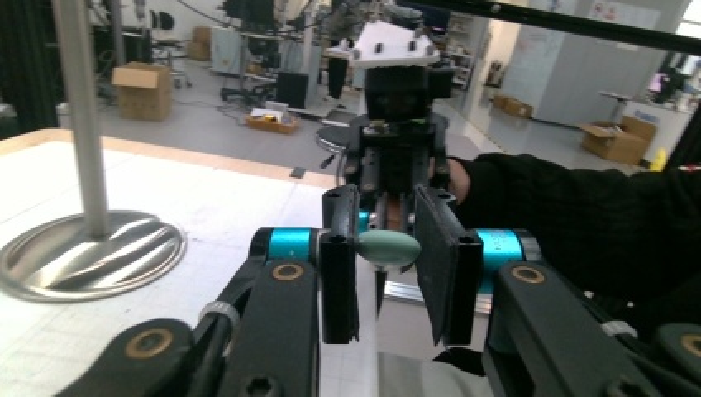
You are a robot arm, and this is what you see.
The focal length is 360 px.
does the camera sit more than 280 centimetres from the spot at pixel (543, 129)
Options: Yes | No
Yes
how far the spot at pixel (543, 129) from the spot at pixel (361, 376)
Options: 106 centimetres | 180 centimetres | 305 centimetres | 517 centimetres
517 centimetres
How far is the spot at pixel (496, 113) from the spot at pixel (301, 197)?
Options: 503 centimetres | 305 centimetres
503 centimetres
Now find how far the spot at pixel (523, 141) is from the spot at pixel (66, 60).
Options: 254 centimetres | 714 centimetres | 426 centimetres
426 centimetres
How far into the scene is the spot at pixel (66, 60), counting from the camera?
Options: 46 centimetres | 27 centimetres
27 centimetres
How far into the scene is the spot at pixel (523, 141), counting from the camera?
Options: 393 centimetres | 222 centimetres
393 centimetres
